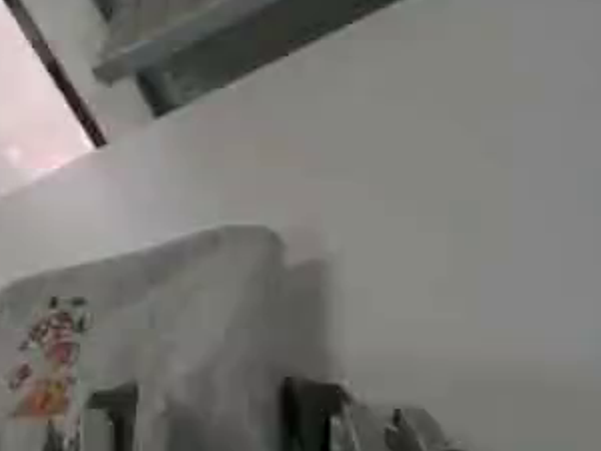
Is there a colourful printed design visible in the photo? Yes, there is.
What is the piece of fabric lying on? A plain, pale flat surface.
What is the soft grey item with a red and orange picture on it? It is a piece of grey cloth, possibly a garment.
What's the distance to the grey cloth at (53, 381) from the camera position in cm? 26.1 cm
